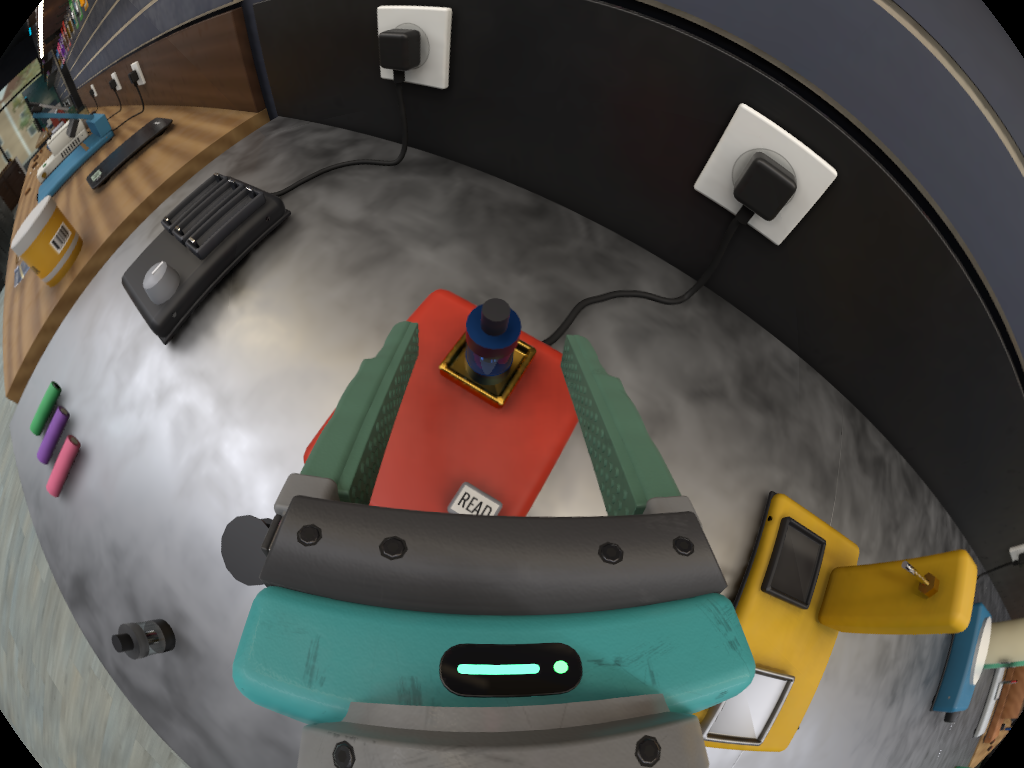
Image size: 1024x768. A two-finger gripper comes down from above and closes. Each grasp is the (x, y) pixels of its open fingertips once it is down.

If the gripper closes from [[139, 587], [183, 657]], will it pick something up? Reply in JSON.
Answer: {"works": false, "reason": "slips"}

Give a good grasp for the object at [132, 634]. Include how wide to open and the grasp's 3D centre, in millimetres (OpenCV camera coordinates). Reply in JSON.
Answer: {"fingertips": [[129, 620], [165, 654]], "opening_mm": 42, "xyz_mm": [-247, 171, 112]}

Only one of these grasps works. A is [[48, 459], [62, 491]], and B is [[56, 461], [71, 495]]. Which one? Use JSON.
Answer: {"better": "B", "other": "blocked"}

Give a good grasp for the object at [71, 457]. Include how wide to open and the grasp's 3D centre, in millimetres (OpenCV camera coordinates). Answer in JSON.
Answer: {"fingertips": [[54, 503], [82, 431]], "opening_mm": 87, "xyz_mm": [-419, 79, 148]}

